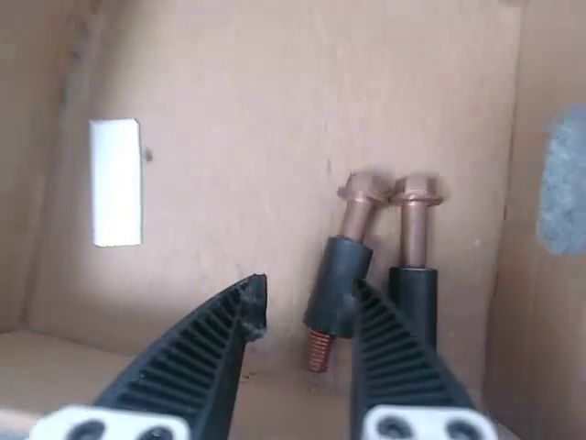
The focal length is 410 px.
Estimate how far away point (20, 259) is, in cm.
15.6
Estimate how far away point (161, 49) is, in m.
0.18
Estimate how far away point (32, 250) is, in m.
0.16
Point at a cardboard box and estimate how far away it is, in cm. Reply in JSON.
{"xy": [230, 82], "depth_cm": 17.6}
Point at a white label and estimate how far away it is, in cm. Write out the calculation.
Pixel: (115, 181)
Endpoints: (114, 119), (118, 245)
Apparent span = √((118 − 114)² + (245 − 119)²) = 126 px
Actual span ≈ 5.2 cm
Depth = focal length × actual span ÷ apparent span = 410 × 5.2 ÷ 126 = 16.9 cm
